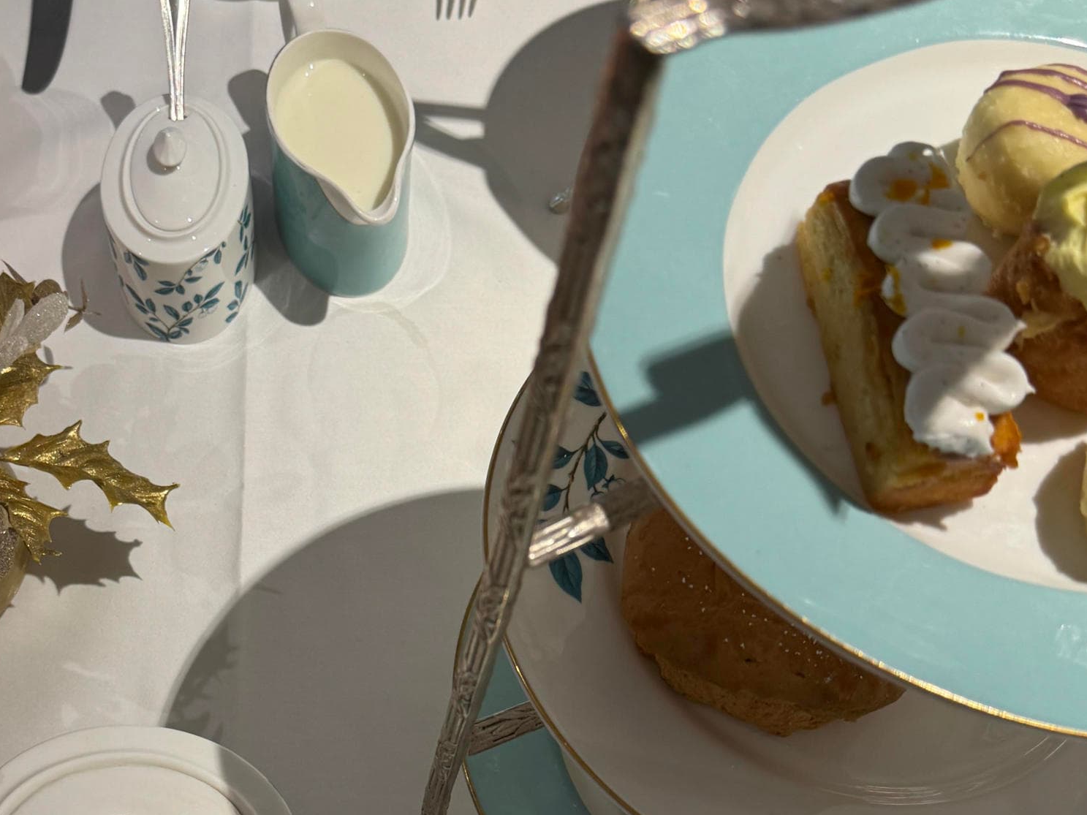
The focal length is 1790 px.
A string stretched from the pastry on plate seen at column 910, row 332 to the point at column 725, row 616 would measure 3.9 inches.
The point at column 335, row 697 sits deeper in the scene than the pastry on plate seen at column 910, row 332, by 9.5 inches.
Going straight from the point at column 335, row 697 to the point at column 781, row 484 covers 10.8 inches.
